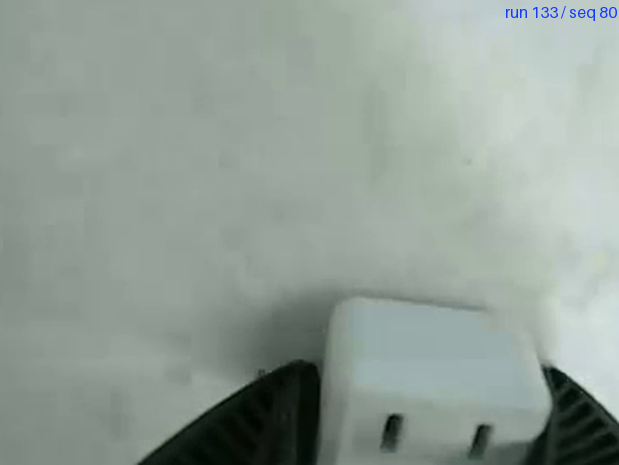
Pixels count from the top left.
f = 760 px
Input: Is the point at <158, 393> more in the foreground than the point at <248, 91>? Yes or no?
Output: no
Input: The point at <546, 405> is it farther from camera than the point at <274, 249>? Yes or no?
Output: no
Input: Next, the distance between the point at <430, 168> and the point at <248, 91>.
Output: ~0.031 m
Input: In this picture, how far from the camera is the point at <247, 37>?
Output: ~0.117 m
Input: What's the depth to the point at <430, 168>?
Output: ~0.121 m
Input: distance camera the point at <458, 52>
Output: ~0.113 m
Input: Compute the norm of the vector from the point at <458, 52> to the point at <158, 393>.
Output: ~0.085 m
